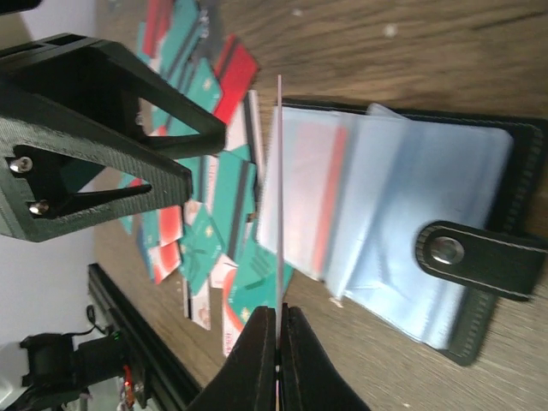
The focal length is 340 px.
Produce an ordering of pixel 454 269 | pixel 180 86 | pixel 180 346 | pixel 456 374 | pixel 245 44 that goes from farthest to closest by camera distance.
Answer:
pixel 180 346
pixel 180 86
pixel 245 44
pixel 456 374
pixel 454 269

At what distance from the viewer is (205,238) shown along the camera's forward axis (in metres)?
0.317

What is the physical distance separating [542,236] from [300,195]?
0.116 m

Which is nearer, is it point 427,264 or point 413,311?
point 427,264

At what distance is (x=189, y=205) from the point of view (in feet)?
1.128

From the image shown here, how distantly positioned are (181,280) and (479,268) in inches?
12.29

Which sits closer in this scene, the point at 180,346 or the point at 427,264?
the point at 427,264

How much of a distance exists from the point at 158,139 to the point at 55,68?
5.9cm

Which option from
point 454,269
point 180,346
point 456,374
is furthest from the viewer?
point 180,346

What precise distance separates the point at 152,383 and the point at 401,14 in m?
0.491

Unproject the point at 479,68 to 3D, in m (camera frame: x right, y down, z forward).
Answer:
(0.086, -0.057, 0.137)

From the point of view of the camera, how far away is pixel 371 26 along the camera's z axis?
0.575 ft

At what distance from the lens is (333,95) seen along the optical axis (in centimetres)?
19.7

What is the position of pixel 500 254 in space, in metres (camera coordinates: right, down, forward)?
(0.079, 0.017, 0.115)

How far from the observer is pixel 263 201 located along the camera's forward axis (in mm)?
231

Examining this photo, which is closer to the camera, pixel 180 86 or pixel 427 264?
pixel 427 264

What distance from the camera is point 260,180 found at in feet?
0.824

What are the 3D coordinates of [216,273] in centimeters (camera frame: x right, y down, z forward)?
(-5.2, 6.3, 30.8)

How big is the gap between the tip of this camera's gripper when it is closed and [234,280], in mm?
192

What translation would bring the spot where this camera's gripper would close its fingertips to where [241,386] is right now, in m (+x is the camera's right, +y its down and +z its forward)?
(-0.007, -0.004, -0.040)

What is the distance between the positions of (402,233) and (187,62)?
0.927 ft

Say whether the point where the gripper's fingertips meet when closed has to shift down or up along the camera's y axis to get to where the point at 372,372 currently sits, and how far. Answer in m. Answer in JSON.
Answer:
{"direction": "down", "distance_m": 0.058}

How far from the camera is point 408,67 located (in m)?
0.160

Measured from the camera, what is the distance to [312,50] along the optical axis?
8.19 inches

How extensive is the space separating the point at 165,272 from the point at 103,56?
0.894ft

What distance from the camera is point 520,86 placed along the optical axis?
0.126m

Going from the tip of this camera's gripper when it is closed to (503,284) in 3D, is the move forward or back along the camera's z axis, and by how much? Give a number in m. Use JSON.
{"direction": "forward", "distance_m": 0.020}
